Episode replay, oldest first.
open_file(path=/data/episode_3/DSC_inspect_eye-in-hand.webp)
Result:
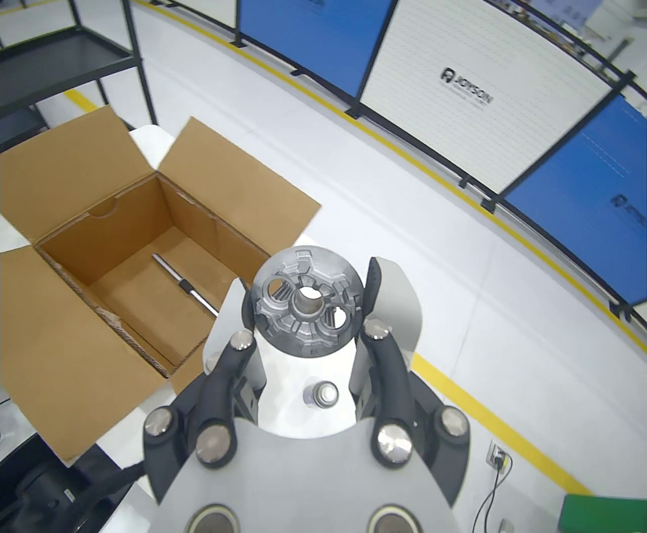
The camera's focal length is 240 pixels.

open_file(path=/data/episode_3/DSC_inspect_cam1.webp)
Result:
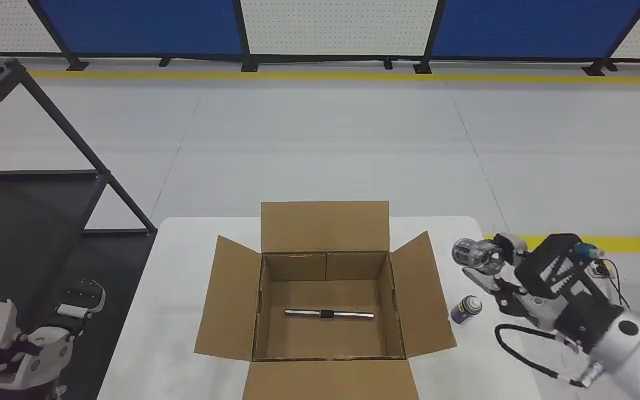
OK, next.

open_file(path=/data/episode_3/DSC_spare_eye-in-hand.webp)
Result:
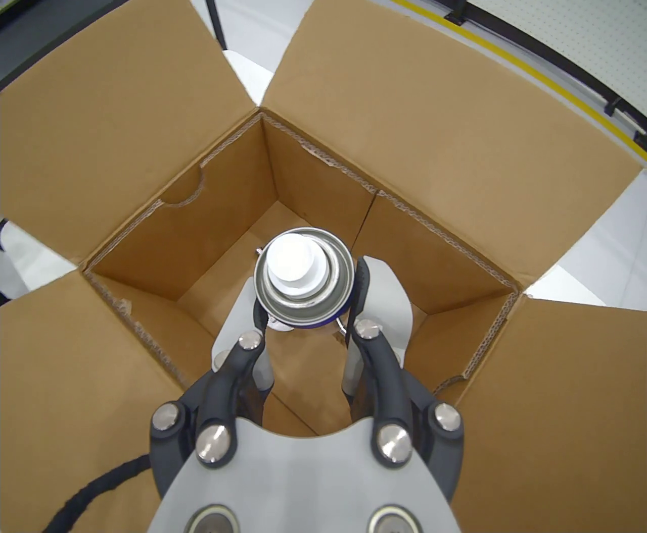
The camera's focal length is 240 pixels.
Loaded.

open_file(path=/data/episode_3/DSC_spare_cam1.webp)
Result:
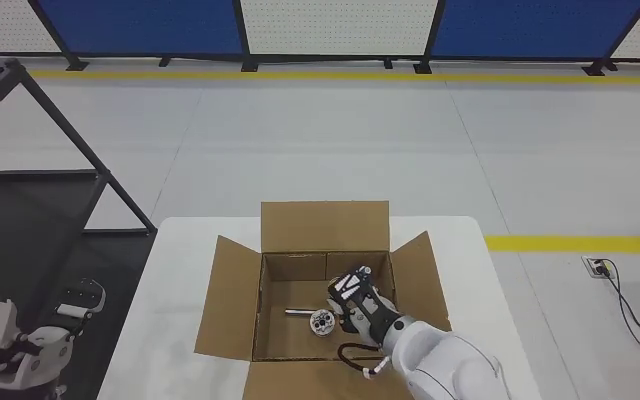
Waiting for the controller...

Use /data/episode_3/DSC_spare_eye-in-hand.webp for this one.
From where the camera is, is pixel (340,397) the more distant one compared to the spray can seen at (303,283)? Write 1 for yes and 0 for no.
1
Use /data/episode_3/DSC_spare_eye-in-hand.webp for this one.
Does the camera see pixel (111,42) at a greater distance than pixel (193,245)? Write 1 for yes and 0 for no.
0
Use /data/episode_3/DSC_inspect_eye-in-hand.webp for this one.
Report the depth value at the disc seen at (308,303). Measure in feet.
The disc seen at (308,303) sits about 0.4 ft away.
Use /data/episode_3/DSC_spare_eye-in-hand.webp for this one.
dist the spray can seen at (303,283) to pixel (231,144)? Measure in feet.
The distance is about 0.7 ft.
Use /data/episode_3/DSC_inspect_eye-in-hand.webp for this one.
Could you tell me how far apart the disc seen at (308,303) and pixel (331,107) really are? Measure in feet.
Somewhere around 8.4 ft.
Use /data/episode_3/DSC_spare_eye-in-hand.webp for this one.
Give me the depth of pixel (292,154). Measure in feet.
Around 0.9 ft.
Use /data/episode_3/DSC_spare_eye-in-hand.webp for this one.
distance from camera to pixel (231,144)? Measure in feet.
Somewhere near 0.8 ft.
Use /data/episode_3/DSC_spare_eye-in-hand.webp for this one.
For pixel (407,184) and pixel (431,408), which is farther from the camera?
My answer is pixel (407,184).
